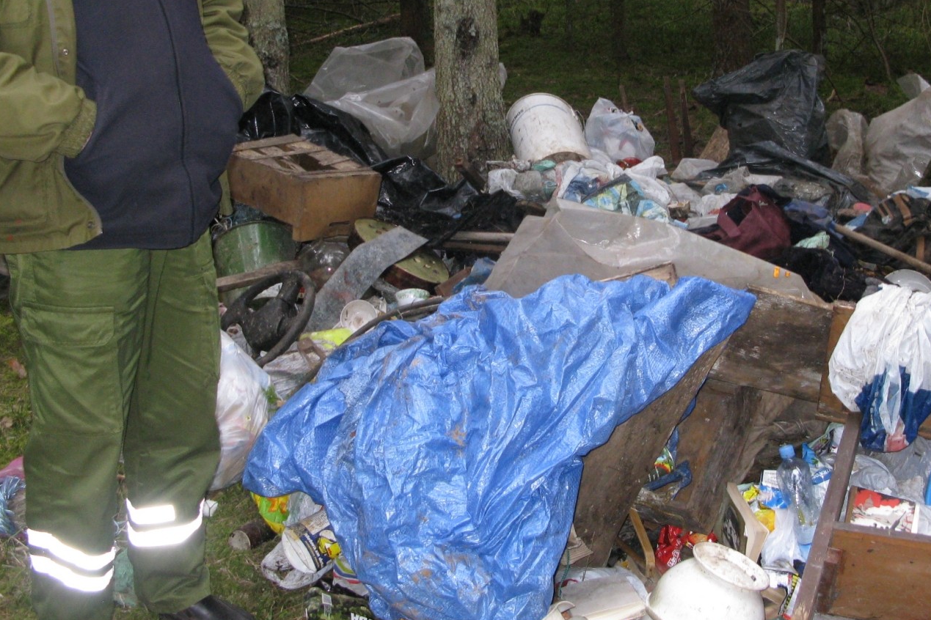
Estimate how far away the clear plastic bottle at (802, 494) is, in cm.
321.1
